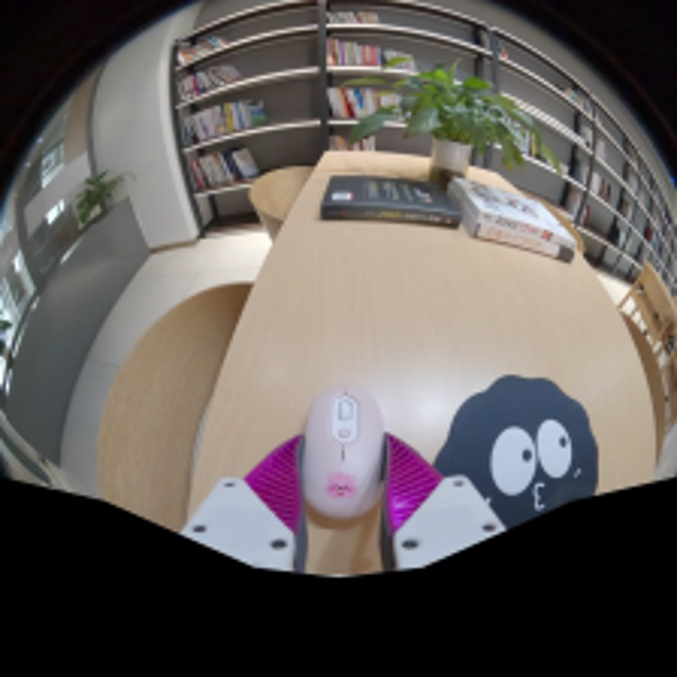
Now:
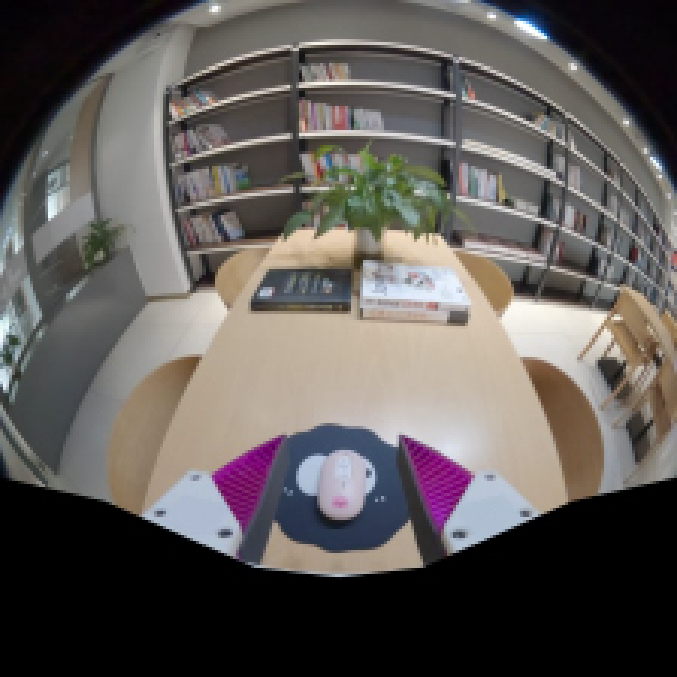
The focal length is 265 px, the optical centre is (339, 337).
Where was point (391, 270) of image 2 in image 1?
[488, 191]
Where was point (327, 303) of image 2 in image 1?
[434, 214]
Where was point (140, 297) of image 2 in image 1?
[142, 250]
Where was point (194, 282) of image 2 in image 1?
[202, 227]
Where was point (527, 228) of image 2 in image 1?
[556, 186]
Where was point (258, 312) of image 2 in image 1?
[334, 221]
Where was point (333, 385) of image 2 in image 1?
[488, 318]
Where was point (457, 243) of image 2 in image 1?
hidden
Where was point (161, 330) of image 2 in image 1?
[167, 281]
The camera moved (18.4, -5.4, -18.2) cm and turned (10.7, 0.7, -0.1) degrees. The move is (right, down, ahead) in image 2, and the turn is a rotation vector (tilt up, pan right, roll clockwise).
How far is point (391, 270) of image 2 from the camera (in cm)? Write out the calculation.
Same point in image 1: (488, 191)
Lens distortion: too large to triangulate
Estimated depth ≈ 68.5 cm
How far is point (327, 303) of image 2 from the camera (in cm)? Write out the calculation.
Same point in image 1: (434, 214)
Lens distortion: too large to triangulate
Estimated depth ≈ 61.4 cm
